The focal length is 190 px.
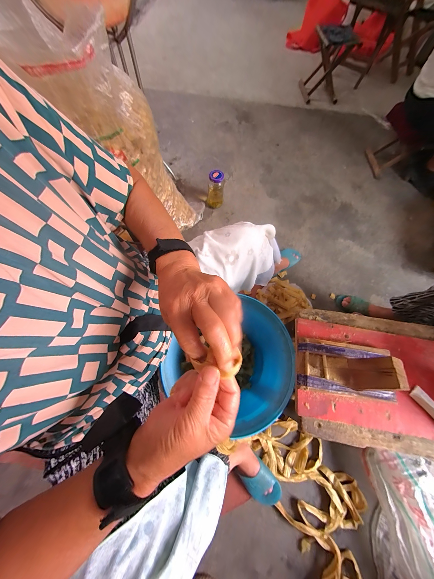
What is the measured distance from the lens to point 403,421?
320mm

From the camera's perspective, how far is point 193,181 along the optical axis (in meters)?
1.12

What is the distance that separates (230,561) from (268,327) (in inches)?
26.23

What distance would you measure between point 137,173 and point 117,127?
0.850ft

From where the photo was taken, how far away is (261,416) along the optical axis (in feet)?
1.35

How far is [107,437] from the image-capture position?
21.2cm

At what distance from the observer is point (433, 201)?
3.447ft

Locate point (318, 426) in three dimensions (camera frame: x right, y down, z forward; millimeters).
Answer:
(172, 233, 319)

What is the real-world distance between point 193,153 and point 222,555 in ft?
5.95

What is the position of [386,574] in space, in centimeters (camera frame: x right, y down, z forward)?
(49.1, 82.3, 54.4)

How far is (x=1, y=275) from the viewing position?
0.501 feet

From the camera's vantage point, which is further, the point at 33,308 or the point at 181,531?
the point at 181,531

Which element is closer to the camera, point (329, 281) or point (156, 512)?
point (156, 512)

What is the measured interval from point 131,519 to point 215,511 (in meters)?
0.21

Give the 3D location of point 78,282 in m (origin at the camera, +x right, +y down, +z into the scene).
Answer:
(-0.155, -0.008, 0.210)

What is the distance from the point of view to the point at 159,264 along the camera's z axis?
251 millimetres

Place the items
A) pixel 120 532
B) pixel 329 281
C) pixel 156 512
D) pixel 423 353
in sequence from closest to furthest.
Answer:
1. pixel 120 532
2. pixel 156 512
3. pixel 423 353
4. pixel 329 281

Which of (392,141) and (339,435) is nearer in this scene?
(339,435)

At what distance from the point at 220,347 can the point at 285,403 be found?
0.32m

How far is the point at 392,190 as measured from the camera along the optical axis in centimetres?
112.7

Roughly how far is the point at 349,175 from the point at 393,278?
2.323 feet

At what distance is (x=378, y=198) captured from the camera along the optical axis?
1.10 meters

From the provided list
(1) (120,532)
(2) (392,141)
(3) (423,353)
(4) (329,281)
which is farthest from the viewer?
(2) (392,141)
